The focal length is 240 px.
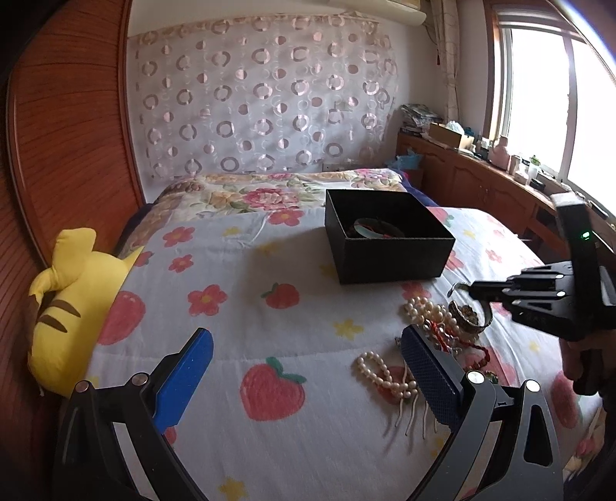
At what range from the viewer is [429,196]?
173.9 centimetres

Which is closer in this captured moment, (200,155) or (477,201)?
(477,201)

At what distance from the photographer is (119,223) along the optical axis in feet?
2.601

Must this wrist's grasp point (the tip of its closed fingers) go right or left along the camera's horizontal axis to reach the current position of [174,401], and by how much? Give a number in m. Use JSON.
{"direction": "left", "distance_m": 0.047}

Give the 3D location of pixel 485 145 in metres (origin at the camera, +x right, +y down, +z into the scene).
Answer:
(1.403, -0.922, 1.307)

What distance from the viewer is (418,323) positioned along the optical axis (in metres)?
0.198

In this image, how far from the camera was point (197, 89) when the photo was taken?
4.535 ft

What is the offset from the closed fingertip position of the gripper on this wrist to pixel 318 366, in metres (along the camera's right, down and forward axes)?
(0.009, 0.047, 0.045)

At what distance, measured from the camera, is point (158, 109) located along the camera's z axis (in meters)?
1.374

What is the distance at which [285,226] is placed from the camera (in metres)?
0.340

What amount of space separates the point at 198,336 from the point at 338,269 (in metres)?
0.181

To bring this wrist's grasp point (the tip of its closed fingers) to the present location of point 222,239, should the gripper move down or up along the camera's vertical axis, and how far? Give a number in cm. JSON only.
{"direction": "up", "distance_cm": 6.7}

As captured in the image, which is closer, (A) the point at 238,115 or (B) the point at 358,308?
(B) the point at 358,308

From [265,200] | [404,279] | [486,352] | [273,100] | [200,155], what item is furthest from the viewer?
[200,155]

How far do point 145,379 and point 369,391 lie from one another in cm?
15.2

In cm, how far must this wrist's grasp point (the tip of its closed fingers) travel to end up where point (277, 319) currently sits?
8.7

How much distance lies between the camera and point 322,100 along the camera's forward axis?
167.6 cm

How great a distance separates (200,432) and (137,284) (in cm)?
20.1

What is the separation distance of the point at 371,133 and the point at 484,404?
7.494 ft

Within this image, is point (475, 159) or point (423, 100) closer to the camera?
point (475, 159)

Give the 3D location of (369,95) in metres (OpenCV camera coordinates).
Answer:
(0.547, -1.481, 1.673)

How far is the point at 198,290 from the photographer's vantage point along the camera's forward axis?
0.238 m

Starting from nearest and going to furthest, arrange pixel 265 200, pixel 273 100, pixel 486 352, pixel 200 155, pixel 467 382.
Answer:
pixel 467 382 < pixel 486 352 < pixel 265 200 < pixel 273 100 < pixel 200 155

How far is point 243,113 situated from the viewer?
1618mm

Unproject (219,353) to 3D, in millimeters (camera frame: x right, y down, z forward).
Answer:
(-75, 77, 180)

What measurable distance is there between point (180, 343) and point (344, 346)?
146 mm

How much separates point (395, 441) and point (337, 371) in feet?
0.244
